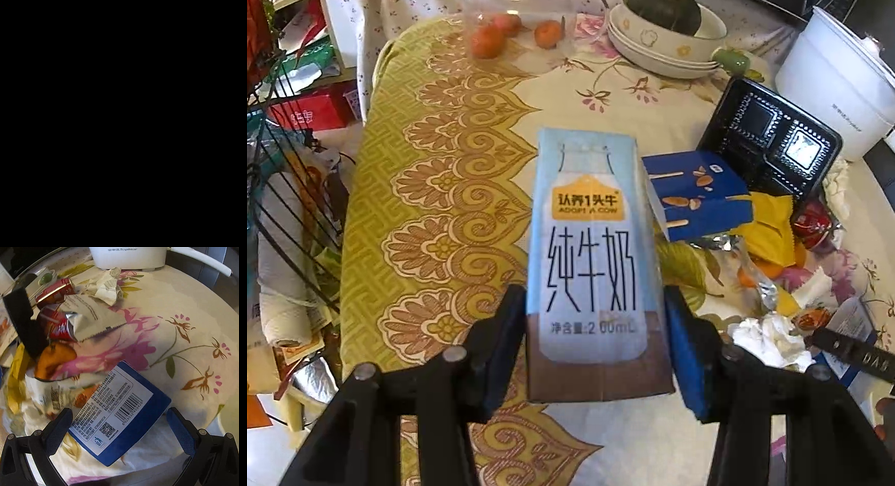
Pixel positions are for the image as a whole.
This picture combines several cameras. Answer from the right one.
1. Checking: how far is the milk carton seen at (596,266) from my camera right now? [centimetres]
10.3 cm
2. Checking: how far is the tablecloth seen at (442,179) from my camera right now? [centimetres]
23.5 cm
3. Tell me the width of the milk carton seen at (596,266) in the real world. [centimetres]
4.5 cm
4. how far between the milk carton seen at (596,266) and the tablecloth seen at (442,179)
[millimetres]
186 mm
